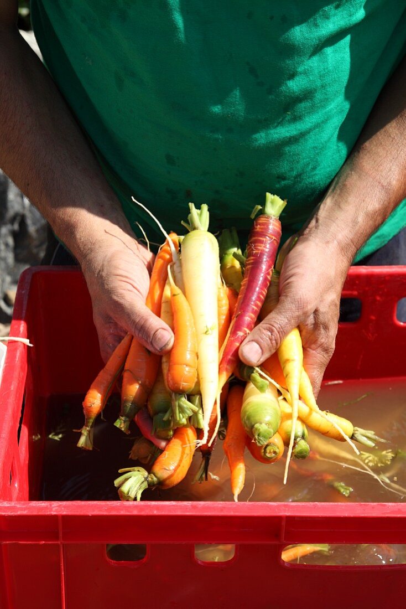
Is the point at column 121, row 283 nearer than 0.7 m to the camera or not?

nope

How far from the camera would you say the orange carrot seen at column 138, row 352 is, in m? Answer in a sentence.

Judging by eye, the orange carrot seen at column 138, row 352 is 0.972 m from the camera.

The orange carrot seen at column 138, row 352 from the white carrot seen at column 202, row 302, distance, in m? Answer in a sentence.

Going straight from the orange carrot seen at column 138, row 352 to the white carrot seen at column 202, row 302 covers 0.079 m.

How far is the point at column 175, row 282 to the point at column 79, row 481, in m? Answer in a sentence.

The point at column 175, row 282 and the point at column 79, row 481 sit about 0.225 m from each other.

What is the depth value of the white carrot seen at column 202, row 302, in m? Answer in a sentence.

The white carrot seen at column 202, row 302 is at a depth of 0.980 m.

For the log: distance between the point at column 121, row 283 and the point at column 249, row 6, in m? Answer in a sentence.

As the crow flies, the point at column 121, row 283 to the point at column 249, row 6 is 0.291 m.

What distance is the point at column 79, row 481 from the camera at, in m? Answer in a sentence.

Seen from the camera, the point at column 79, row 481 lies at a depth of 1.021 m.

